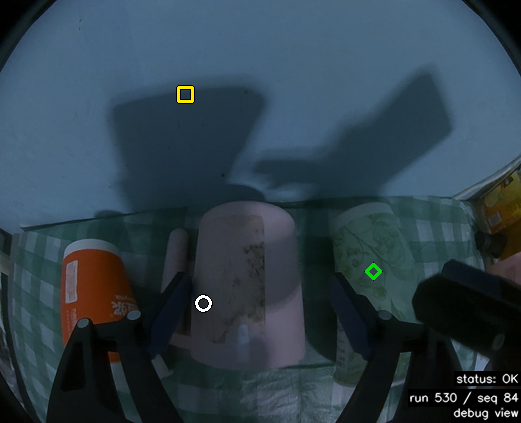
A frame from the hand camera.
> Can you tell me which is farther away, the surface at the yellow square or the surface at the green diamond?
the surface at the green diamond
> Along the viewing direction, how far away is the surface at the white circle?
~98 mm
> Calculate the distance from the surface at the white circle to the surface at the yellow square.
~106 mm
